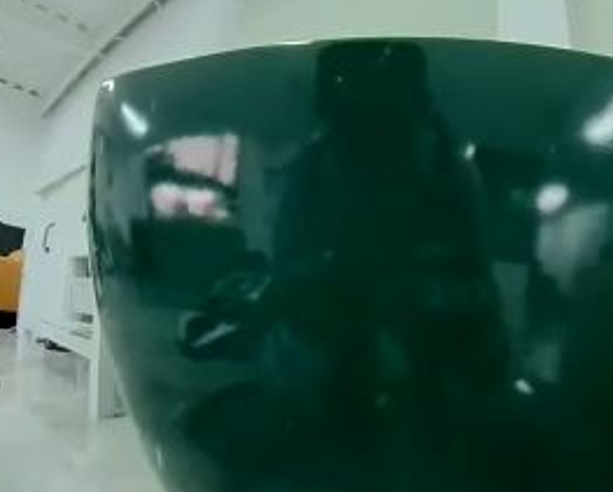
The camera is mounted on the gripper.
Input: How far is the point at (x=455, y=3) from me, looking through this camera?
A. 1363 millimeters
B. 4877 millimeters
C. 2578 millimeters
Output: A. 1363 millimeters
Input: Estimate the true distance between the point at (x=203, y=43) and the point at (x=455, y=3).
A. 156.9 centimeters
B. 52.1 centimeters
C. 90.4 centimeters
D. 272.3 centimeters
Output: A. 156.9 centimeters
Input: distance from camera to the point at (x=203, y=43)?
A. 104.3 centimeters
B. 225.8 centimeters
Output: B. 225.8 centimeters
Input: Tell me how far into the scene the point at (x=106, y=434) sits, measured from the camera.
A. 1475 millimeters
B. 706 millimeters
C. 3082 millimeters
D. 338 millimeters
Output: B. 706 millimeters
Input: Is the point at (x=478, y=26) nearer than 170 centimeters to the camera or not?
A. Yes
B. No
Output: A. Yes
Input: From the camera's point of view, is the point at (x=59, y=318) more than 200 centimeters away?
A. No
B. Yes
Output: A. No
